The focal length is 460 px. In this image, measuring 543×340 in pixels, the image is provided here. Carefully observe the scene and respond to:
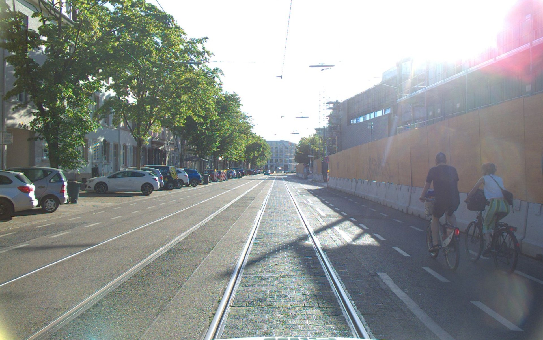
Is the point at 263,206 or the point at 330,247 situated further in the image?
the point at 263,206

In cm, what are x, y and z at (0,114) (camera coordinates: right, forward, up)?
(-1394, 2314, 255)

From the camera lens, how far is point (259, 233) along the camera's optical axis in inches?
436

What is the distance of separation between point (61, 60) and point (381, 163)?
16.7 m

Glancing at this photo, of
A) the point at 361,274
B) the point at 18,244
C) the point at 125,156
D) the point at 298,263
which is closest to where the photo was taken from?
the point at 361,274

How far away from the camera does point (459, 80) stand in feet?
79.8

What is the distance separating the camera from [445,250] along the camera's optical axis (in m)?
7.75

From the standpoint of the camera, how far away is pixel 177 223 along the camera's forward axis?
1292 cm

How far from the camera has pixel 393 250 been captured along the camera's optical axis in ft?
29.5

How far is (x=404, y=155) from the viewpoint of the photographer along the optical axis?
1840 cm

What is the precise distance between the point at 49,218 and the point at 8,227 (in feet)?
7.39

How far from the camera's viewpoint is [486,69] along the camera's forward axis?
21.7 meters

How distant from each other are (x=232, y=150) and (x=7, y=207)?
6538 centimetres

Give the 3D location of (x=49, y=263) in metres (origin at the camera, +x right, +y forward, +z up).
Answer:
(-3.74, 7.55, -1.52)

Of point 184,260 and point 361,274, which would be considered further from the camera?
point 184,260

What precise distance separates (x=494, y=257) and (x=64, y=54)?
17365 millimetres

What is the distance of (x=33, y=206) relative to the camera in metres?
14.6

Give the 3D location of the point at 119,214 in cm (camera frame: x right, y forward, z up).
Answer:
(-566, 1655, -162)

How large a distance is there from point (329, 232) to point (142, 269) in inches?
216

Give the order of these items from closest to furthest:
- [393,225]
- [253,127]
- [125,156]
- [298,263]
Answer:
[298,263], [393,225], [125,156], [253,127]

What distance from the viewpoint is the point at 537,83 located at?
62.6 feet

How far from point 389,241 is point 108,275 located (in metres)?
6.13

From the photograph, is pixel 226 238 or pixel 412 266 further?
pixel 226 238
